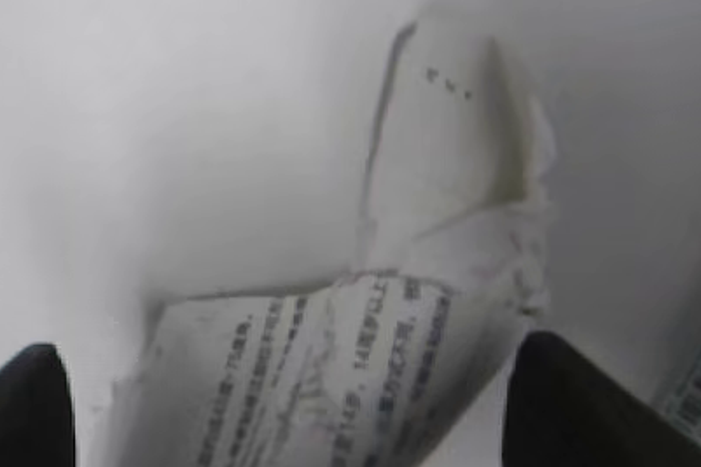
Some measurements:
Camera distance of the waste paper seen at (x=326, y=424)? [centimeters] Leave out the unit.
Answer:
10.7
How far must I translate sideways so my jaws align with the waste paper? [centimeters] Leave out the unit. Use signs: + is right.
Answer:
0.4
